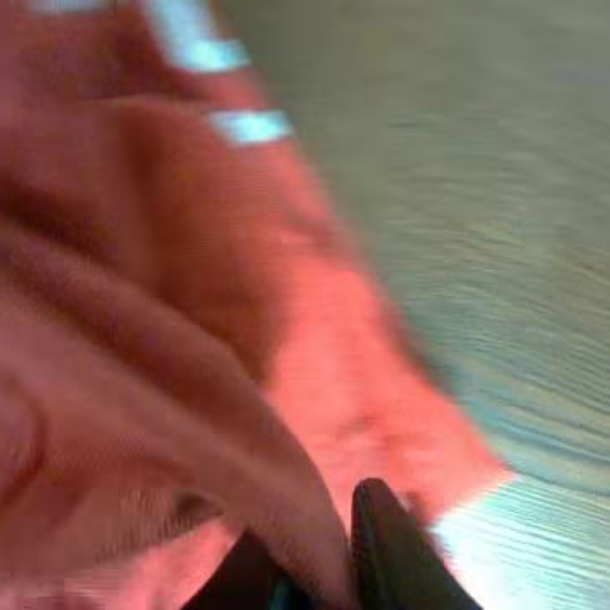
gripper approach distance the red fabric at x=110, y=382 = 4.6 cm.
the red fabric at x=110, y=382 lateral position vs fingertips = Left 5.6 cm.
